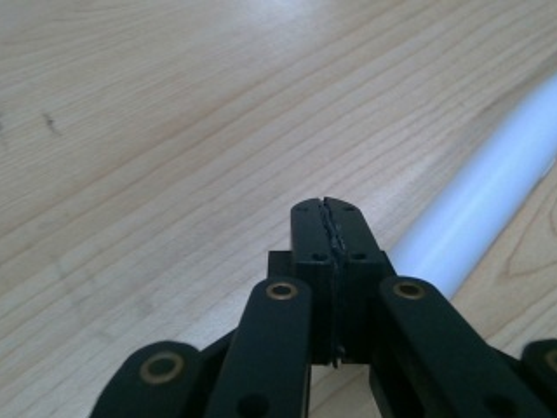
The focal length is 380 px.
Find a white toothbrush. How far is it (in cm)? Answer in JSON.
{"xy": [442, 248], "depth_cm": 11.9}
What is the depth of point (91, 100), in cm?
17.9
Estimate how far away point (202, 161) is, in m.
0.16
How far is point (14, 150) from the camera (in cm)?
16.8
